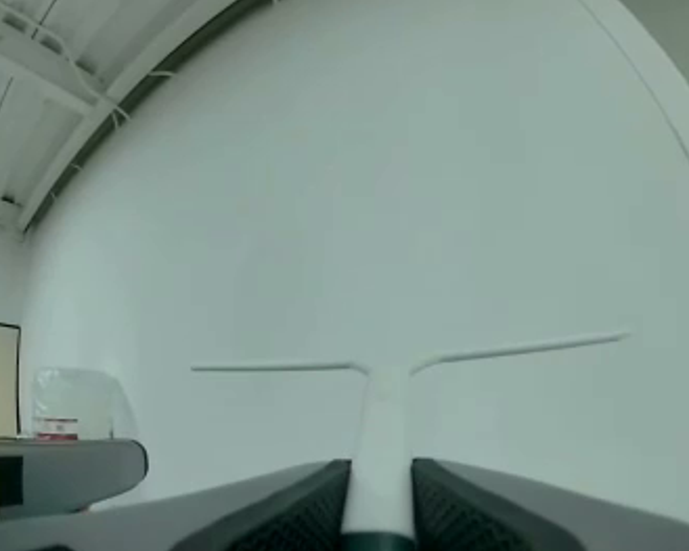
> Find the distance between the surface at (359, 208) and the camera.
~60.3 centimeters
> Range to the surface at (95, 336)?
~106.4 centimeters
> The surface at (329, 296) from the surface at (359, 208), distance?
~17.8 centimeters
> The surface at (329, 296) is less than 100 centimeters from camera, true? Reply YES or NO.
YES
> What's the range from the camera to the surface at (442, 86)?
~59.1 centimeters
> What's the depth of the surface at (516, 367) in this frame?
~39.8 centimeters
